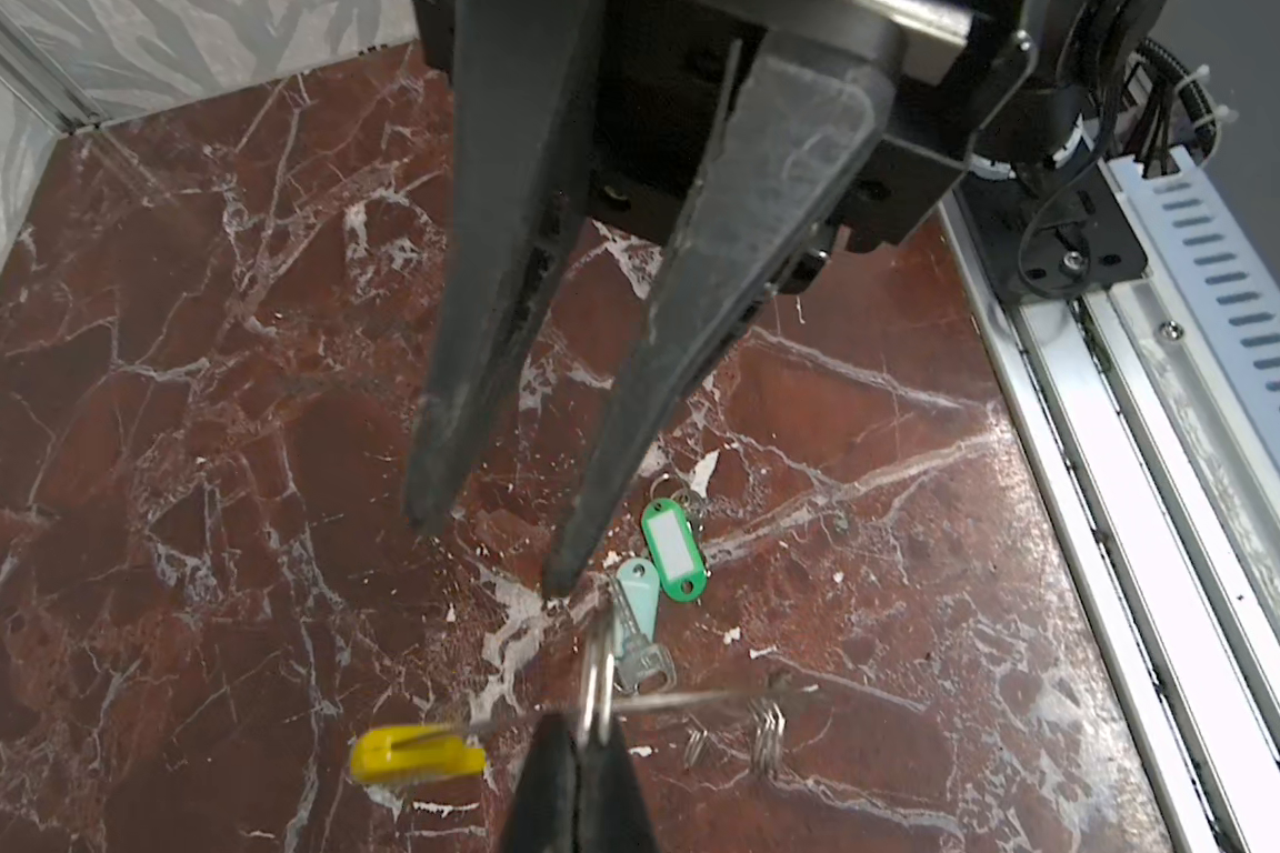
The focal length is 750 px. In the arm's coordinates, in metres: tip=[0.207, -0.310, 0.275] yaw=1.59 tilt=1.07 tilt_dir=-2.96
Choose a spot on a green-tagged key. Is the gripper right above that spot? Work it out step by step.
Green-tagged key: pixel (671, 545)
Spot straight below the gripper: (758, 823)
Offset right in the picture: about -0.027 m
Offset up in the picture: about 0.110 m
Picture right, in the arm's axes = (cos(yaw), sin(yaw)) = (cos(1.59), sin(1.59)) = (-0.019, 1.000)
Picture up, in the arm's axes = (-sin(yaw), cos(yaw)) = (-1.000, -0.019)
Move = offset right * picture right + offset up * picture up = -0.027 * (-0.019, 1.000) + 0.110 * (-1.000, -0.019) = (-0.109, -0.029) m
Target = tip + move = (0.207, -0.310) + (-0.109, -0.029) = (0.098, -0.339) m
Distance to move = sqrt((-0.109)^2 + (-0.029)^2) = 0.113 m
Lined up (within 0.02 m)? 0.113 >= 0.02, so no
